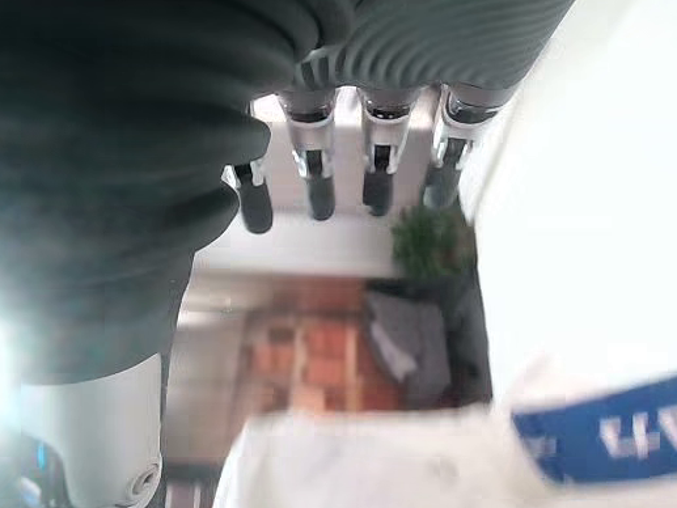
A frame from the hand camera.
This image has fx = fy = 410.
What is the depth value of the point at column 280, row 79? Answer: About 72 millimeters
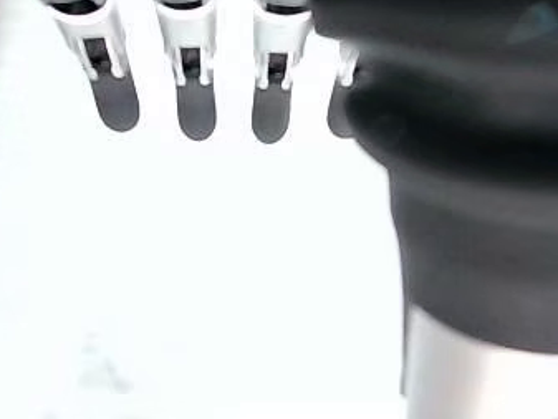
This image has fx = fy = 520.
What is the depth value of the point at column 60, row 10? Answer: About 129 millimeters
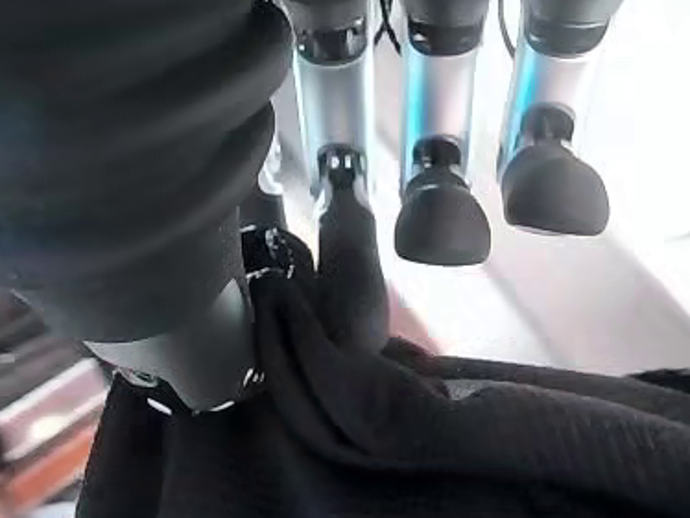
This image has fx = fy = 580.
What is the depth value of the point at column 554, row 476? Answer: About 78 millimeters
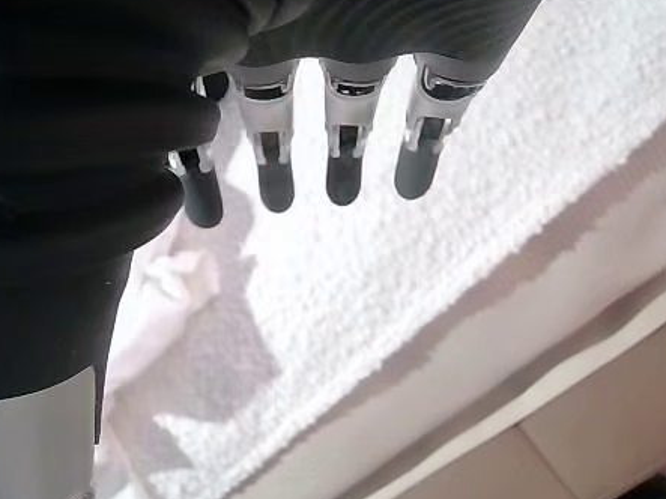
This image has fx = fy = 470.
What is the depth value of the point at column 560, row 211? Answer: About 279 millimeters
